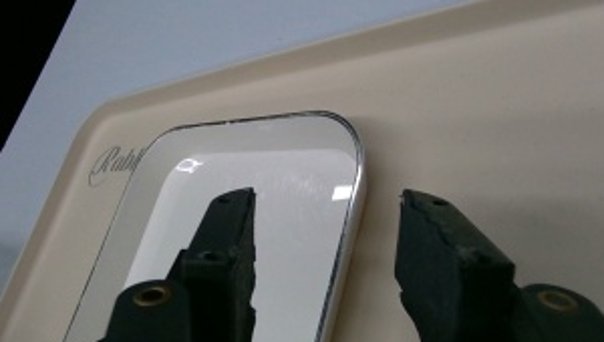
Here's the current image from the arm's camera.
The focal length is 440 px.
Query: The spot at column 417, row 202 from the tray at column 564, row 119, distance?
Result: 7.5 cm
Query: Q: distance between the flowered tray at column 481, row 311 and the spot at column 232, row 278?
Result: flowered tray not visible
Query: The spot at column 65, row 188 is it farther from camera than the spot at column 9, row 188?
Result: no
